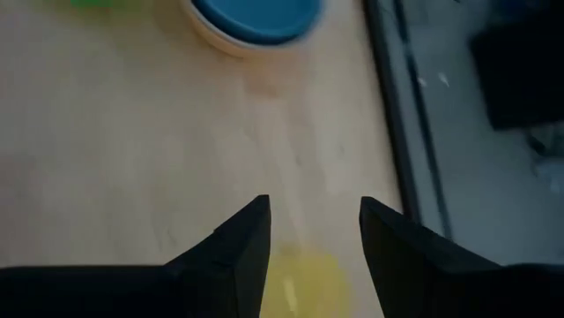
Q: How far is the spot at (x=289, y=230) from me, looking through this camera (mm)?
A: 365 millimeters.
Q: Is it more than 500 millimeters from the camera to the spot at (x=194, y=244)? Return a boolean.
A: False
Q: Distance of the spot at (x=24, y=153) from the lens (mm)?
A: 261 millimeters.
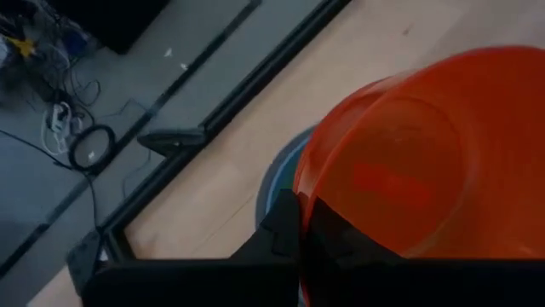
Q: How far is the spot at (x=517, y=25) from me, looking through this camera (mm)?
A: 284 millimeters.
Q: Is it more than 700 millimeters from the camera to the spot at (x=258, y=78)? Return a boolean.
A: False
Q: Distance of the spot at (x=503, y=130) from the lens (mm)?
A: 120 millimeters.
